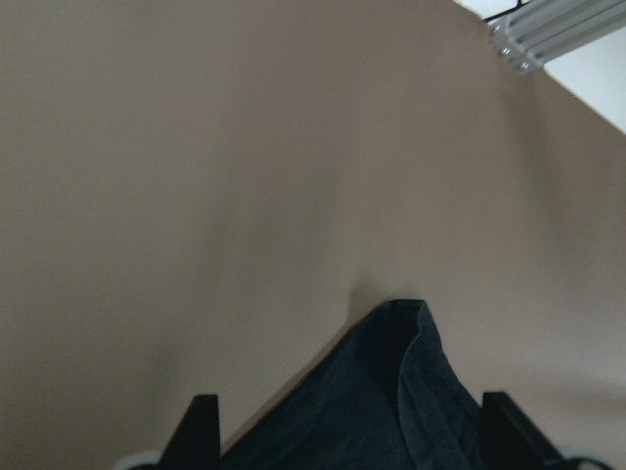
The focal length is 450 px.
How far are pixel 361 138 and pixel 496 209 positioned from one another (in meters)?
0.219

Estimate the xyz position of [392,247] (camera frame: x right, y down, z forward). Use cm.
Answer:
(7.5, 0.9, 43.3)

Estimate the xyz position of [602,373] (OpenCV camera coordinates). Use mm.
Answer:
(398, 187, 625)

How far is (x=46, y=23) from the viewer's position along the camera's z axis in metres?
0.295

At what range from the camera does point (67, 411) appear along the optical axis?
25.5cm

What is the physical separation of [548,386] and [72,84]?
57.5cm

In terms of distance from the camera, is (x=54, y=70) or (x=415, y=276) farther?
(x=415, y=276)

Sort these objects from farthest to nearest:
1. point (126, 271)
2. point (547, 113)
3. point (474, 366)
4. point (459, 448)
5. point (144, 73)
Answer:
point (547, 113) → point (474, 366) → point (459, 448) → point (144, 73) → point (126, 271)

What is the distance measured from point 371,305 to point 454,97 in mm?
276

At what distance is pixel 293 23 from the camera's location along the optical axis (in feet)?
1.343

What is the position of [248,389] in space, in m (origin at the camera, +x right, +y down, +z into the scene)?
(-0.045, 0.105, 0.316)

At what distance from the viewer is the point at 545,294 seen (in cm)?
57.1

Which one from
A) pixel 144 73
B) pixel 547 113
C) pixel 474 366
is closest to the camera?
pixel 144 73

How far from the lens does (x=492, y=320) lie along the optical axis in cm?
50.3

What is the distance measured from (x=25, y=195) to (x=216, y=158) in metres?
0.128

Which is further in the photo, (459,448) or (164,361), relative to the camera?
(459,448)

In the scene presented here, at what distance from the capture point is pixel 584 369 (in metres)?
0.599

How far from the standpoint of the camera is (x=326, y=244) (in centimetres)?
38.6

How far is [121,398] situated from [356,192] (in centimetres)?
25.0

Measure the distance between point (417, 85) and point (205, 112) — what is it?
0.252 metres

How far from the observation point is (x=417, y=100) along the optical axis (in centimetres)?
48.6

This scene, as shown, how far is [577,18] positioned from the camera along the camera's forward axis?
0.521m
